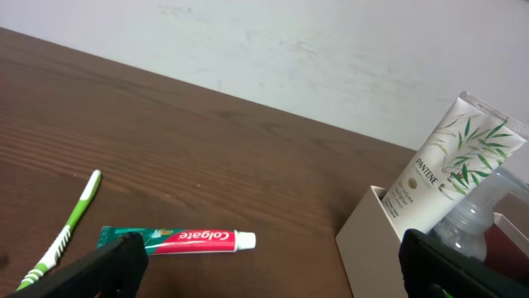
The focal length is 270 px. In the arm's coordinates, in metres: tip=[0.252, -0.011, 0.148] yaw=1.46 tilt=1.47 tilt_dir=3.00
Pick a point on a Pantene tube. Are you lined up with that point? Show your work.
Pantene tube: pixel (476, 136)
Spot straight below the gripper: below the picture
Gap right in the picture ≈ 0.163 m
Gap up in the picture ≈ 0.120 m
Picture right, in the arm's axes = (cos(yaw), sin(yaw)) = (cos(1.46), sin(1.46)) = (0.111, 0.994)
Picture up, in the arm's axes = (-sin(yaw), cos(yaw)) = (-0.994, 0.111)
Move = gap right · picture right + gap up · picture up = 0.163 · (0.111, 0.994) + 0.120 · (-0.994, 0.111) = (-0.101, 0.175) m
Target = tip + move = (0.252, -0.011) + (-0.101, 0.175) = (0.151, 0.164) m
Distance to move = √((-0.101)² + 0.175²) = 0.202 m
Lined up (within 0.02 m)? 0.202 ≥ 0.02, so no
